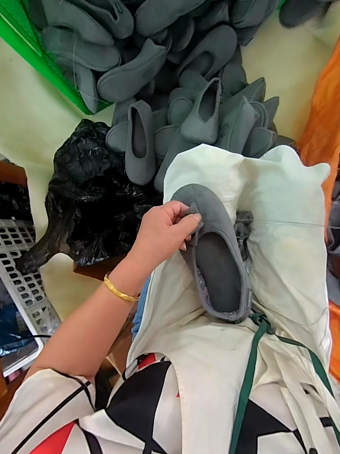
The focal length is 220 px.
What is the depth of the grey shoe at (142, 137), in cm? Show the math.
Edge pixels: (140, 100), (140, 185)
Actual size across the line of sight: about 26.4 cm
Size in pixels = 185 - 100 = 85 px
Depth = focal length * actual size / size in pixels = 220 * 26.4 / 85 = 68.3 cm
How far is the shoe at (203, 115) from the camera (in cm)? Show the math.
Edge pixels: (214, 77), (209, 144)
Actual size across the line of sight: about 17.7 cm
Size in pixels = sqrt((214 - 209)^2 + (144 - 77)^2) = 67 px
Depth = focal length * actual size / size in pixels = 220 * 17.7 / 67 = 58.1 cm
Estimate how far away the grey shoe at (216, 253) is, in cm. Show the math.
Edge pixels: (192, 184), (233, 323)
Actual size across the line of sight: about 23.4 cm
Size in pixels = sqrt((233 - 192)^2 + (323 - 184)^2) = 145 px
Depth = focal length * actual size / size in pixels = 220 * 23.4 / 145 = 35.5 cm
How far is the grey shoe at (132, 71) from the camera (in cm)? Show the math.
Edge pixels: (103, 98), (165, 47)
Actual size across the line of sight: about 25.0 cm
Size in pixels = sqrt((165 - 103)^2 + (98 - 47)^2) = 80 px
Depth = focal length * actual size / size in pixels = 220 * 25.0 / 80 = 68.8 cm
